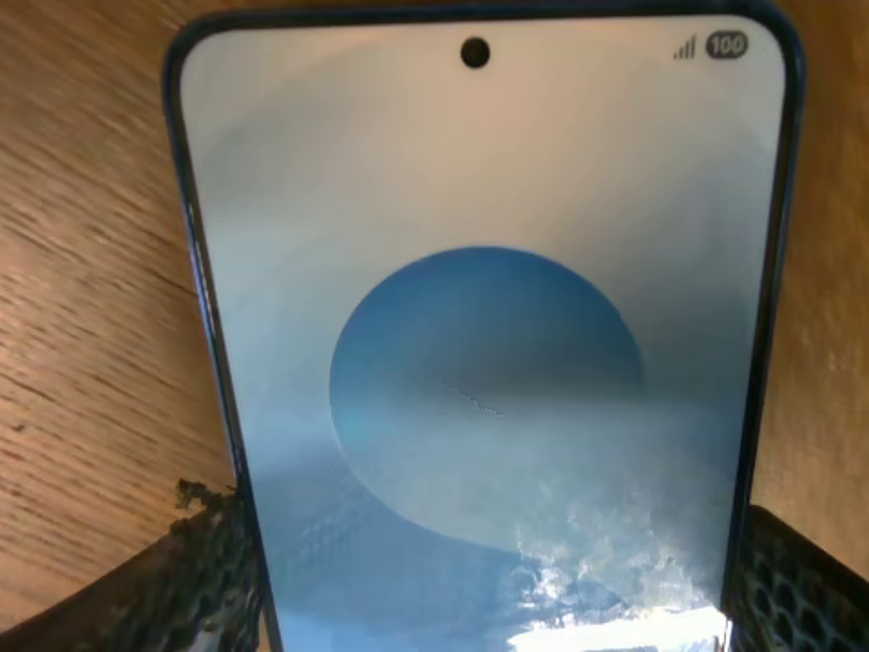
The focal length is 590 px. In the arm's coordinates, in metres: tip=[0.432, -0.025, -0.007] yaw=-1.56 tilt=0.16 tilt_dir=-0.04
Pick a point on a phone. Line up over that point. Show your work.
Phone: pixel (487, 178)
Where the gripper would land: (500, 535)
Offset right in the picture ≈ -0.001 m
Offset up in the picture ≈ 0.056 m
Picture right, in the arm's axes = (cos(yaw), sin(yaw)) = (cos(-1.56), sin(-1.56)) = (0.011, -1.000)
Picture up, in the arm's axes = (-sin(yaw), cos(yaw)) = (1.000, 0.011)
Move = offset right · picture right + offset up · picture up = -0.001 · (0.011, -1.000) + 0.056 · (1.000, 0.011) = (0.056, 0.002) m
New position = tip + move = (0.432, -0.025) + (0.056, 0.002) = (0.488, -0.023) m
Distance to move = √(0.056² + 0.002²) = 0.056 m
Lined up to begin with (within 0.02 m)? 0.056 ≥ 0.02, so no
